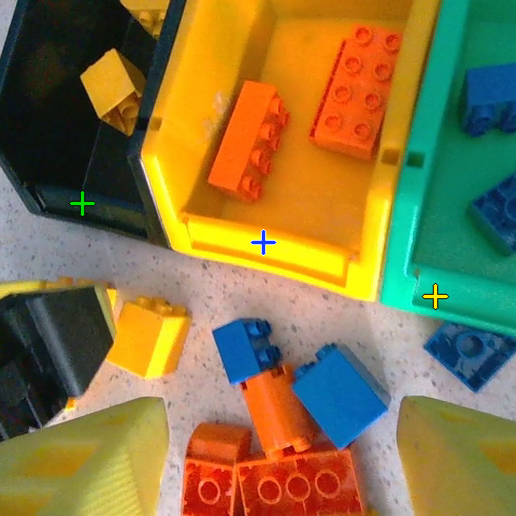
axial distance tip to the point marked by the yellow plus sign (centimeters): 9.7
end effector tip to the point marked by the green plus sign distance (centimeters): 22.2
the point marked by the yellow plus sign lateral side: right
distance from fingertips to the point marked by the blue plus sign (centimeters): 13.2
